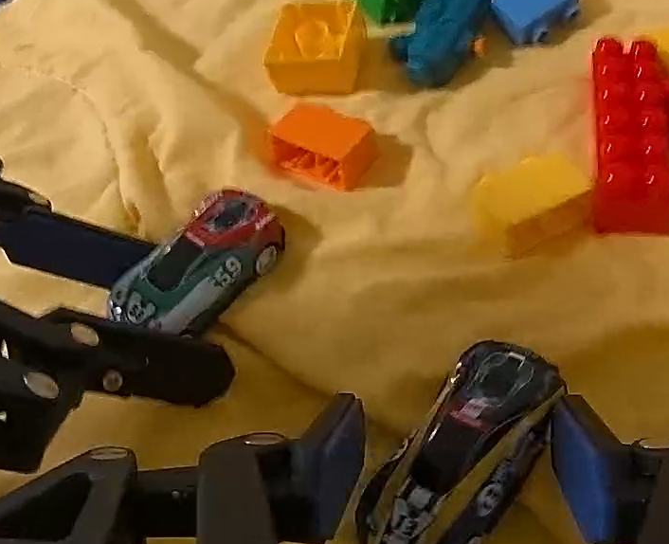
What's the distance from my viewpoint to the spot at pixel <470, 283>? [inches] Digits only.
7.6
The spot at pixel <335, 18> closer than the spot at pixel <633, 462>?
No
Tell me the distance between the camera and the spot at pixel <39, 535>. [inches] Digits only.
3.0
Which is nearer in depth, the spot at pixel <574, 434> or the spot at pixel <224, 219>?
spot at pixel <574, 434>
Give the depth of the spot at pixel <54, 233> relative to the camera. [inches] Digits only.
7.7
Now find how far the spot at pixel <335, 18> is from the spot at pixel <470, 283>. [inches] Digits only.
4.8
